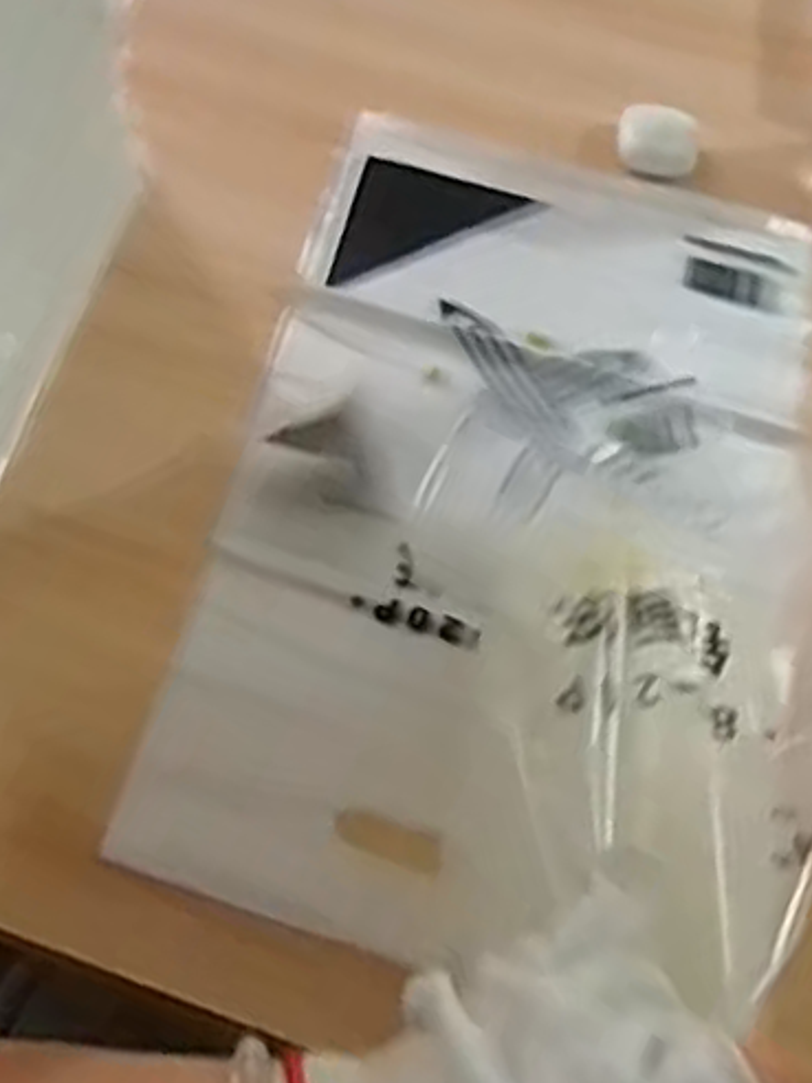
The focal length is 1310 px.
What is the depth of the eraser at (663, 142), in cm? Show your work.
Endpoints: (615, 142), (700, 142)
Real size ≈ 5.3 cm
Size in the image = 700 − 615 = 85 px
Depth = focal length × real size / size in the image = 1310 × 5.3 / 85 = 81.7 cm
